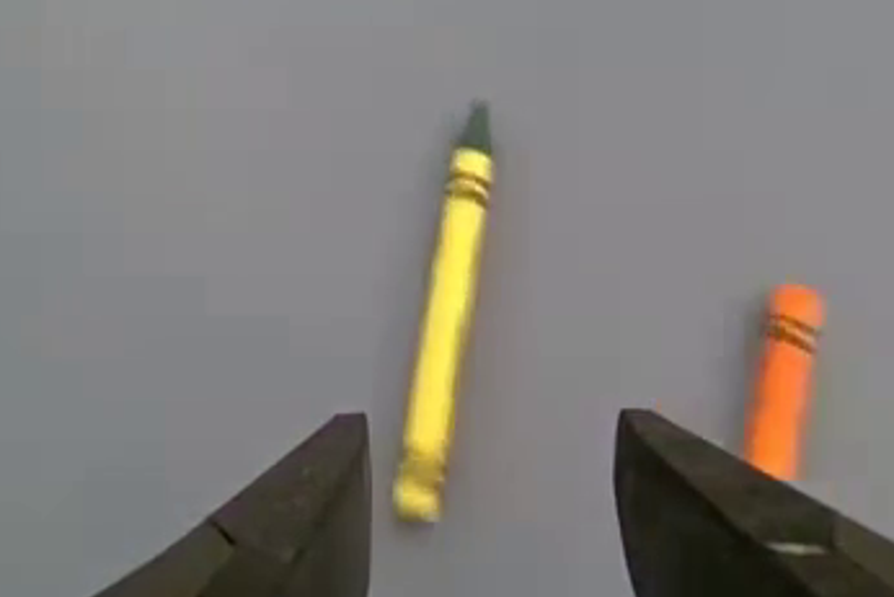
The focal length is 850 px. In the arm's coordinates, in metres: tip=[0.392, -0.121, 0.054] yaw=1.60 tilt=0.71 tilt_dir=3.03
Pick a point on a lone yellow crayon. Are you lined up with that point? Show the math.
Lone yellow crayon: at (445, 311)
Spot straight below the gripper: (432, 514)
Offset right in the image ≈ 0.002 m
Offset up in the image ≈ 0.040 m
Image right, in the arm's axes = (cos(yaw), sin(yaw)) = (cos(1.60), sin(1.60)) = (-0.029, 1.000)
Image up, in the arm's axes = (-sin(yaw), cos(yaw)) = (-1.000, -0.029)
Move = offset right × image right + offset up × image up = 0.002 × (-0.029, 1.000) + 0.040 × (-1.000, -0.029) = (-0.040, 0.001) m
New position = tip + move = (0.392, -0.121) + (-0.040, 0.001) = (0.352, -0.120) m
Distance to move = √((-0.040)² + 0.001²) = 0.040 m
Lined up (within 0.02 m)? 0.040 ≥ 0.02, so no
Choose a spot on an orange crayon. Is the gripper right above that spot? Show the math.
Orange crayon: at (776, 381)
Spot straight below the gripper: (432, 514)
Offset right in the image ≈ 0.075 m
Offset up in the image ≈ 0.030 m
Image right, in the arm's axes = (cos(yaw), sin(yaw)) = (cos(1.60), sin(1.60)) = (-0.029, 1.000)
Image up, in the arm's axes = (-sin(yaw), cos(yaw)) = (-1.000, -0.029)
Move = offset right × image right + offset up × image up = 0.075 × (-0.029, 1.000) + 0.030 × (-1.000, -0.029) = (-0.032, 0.074) m
New position = tip + move = (0.392, -0.121) + (-0.032, 0.074) = (0.360, -0.047) m
Distance to move = √((-0.032)² + 0.074²) = 0.081 m
Lined up (within 0.02 m)? 0.081 ≥ 0.02, so no
